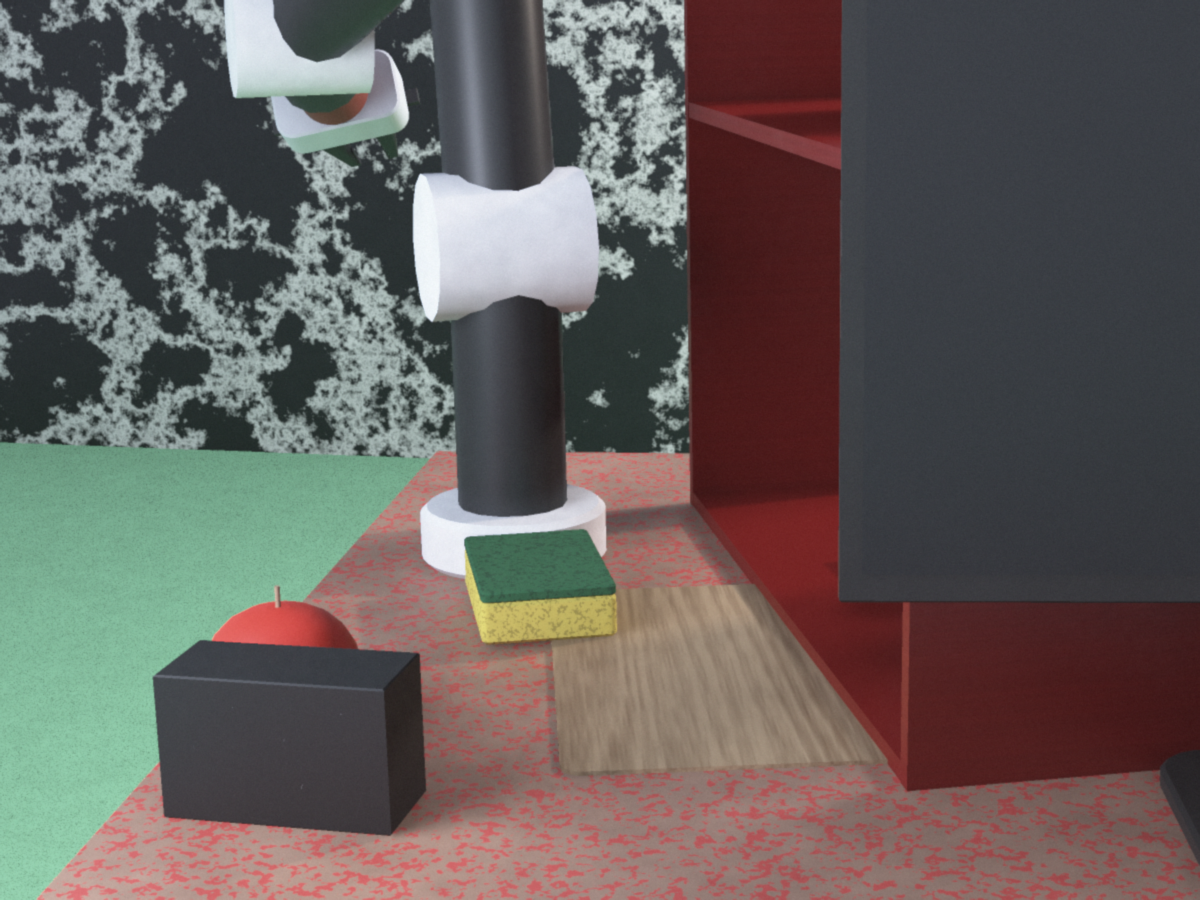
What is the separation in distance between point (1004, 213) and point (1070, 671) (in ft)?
0.75

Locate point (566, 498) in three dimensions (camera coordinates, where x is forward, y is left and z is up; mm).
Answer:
(1212, 21, -30)

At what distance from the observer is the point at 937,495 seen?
30.06 inches

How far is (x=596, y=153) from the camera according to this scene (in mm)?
4165

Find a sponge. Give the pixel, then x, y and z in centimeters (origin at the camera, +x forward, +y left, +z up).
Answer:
(539, 587), at (105.3, 3.3, -7.4)

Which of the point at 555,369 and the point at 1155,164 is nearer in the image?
the point at 1155,164

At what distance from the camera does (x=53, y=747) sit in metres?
2.79

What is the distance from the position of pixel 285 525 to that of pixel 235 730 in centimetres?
310.9

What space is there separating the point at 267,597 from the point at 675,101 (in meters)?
1.40

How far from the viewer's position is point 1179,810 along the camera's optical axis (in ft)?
2.67

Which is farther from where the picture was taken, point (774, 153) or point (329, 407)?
point (329, 407)

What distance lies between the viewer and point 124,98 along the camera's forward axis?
4.39 meters

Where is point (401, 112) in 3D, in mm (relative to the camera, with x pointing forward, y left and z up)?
(1504, 153, 261)

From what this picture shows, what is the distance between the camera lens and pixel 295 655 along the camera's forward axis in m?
0.85

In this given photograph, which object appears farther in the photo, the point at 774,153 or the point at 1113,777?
the point at 774,153

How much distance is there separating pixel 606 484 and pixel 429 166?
296.7cm

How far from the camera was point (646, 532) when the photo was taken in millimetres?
1267

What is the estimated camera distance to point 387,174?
14.066 ft
